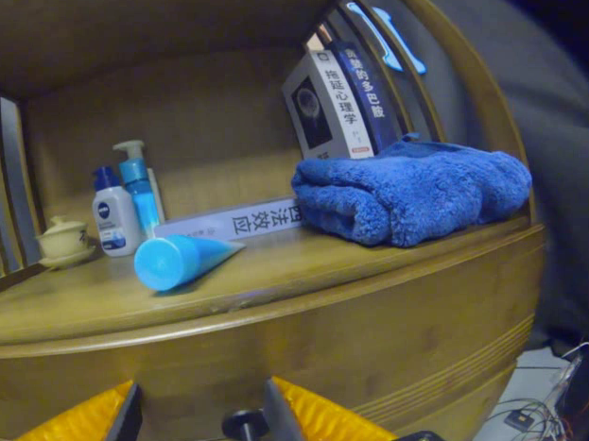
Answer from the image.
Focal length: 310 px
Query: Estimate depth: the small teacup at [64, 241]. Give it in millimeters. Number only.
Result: 321
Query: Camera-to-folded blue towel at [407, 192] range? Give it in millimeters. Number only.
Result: 172
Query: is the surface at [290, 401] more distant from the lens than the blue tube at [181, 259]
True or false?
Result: False
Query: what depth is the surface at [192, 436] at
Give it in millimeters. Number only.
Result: 116
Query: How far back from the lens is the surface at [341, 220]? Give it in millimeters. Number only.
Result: 222
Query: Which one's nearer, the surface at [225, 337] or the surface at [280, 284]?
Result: surface at [225, 337]
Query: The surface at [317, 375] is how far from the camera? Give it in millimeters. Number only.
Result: 137
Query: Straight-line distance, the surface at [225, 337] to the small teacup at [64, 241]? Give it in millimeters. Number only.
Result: 334
